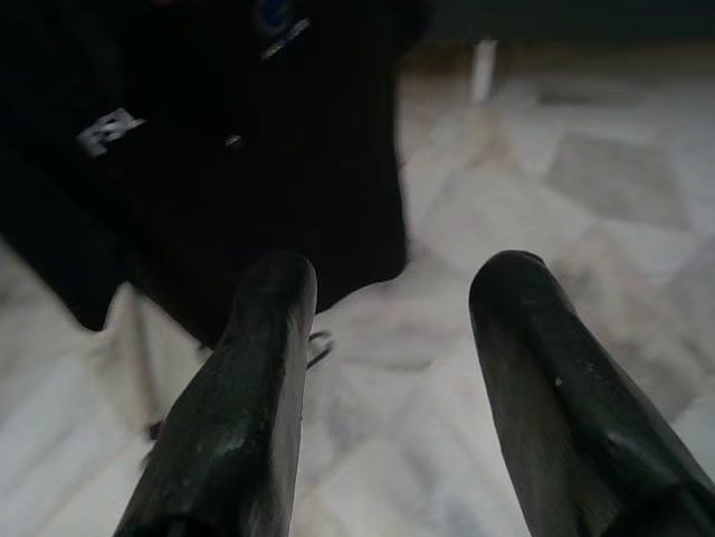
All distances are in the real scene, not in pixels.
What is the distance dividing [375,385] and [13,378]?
66.8 cm

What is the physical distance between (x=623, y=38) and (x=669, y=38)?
0.258 feet

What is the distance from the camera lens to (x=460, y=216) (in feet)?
2.969

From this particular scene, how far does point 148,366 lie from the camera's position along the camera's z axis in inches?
30.88

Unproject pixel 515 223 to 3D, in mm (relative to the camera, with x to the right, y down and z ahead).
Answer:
(300, -98, 882)

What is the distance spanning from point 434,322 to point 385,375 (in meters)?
0.128

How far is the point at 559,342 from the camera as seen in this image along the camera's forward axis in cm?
6.8

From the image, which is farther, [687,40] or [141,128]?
[687,40]

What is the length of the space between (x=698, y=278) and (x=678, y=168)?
0.888 feet

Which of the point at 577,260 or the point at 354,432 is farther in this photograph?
the point at 577,260

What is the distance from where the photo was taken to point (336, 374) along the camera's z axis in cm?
74.6

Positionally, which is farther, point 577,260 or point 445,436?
point 577,260

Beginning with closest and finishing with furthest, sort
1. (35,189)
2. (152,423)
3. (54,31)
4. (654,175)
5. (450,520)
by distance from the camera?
1. (54,31)
2. (35,189)
3. (450,520)
4. (152,423)
5. (654,175)

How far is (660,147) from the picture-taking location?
3.177 feet

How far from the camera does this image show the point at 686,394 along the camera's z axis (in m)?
0.685

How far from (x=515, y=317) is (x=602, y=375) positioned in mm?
17

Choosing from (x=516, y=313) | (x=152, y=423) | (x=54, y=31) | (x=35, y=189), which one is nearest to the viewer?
(x=516, y=313)

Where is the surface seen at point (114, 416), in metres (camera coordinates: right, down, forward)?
(-0.421, 0.242, 0.747)

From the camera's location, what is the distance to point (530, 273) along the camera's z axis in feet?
0.288

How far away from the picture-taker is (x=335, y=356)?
0.766 metres

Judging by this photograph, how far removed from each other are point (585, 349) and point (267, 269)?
0.197 feet

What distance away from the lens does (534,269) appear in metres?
0.090

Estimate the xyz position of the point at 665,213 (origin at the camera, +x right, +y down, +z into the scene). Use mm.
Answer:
(588, -117, 869)
